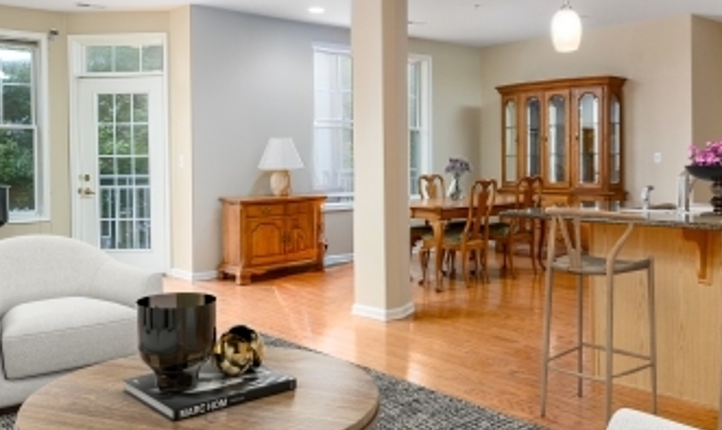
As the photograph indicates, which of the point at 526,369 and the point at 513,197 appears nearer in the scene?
the point at 526,369

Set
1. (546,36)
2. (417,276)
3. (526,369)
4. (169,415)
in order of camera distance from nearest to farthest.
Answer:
(169,415)
(526,369)
(417,276)
(546,36)

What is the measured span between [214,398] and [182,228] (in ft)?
17.9

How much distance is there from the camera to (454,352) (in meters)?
4.52

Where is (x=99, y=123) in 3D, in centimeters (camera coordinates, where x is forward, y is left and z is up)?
(780, 247, 87)

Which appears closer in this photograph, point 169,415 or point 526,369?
point 169,415

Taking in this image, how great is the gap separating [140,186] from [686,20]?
5.64 meters

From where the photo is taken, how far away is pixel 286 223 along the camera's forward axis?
7.70 m

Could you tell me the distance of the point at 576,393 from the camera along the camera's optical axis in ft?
12.1

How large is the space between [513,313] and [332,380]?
3242mm

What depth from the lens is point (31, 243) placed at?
409cm

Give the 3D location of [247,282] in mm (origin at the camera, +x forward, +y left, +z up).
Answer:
(7392, 1021, -629)

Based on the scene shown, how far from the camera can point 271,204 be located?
755cm

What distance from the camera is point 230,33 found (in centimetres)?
767

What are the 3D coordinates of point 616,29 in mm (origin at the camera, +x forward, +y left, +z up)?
(8277, -2764, 1994)

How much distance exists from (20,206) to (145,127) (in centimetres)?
133

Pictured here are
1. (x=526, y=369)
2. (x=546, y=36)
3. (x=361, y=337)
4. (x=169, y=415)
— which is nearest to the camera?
(x=169, y=415)

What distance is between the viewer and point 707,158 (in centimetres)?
325

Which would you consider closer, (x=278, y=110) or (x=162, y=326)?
(x=162, y=326)

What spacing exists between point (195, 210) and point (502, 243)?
2.94 metres

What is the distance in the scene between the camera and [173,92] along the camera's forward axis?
7617 millimetres

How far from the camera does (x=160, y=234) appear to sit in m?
7.87

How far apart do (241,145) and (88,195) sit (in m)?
1.52
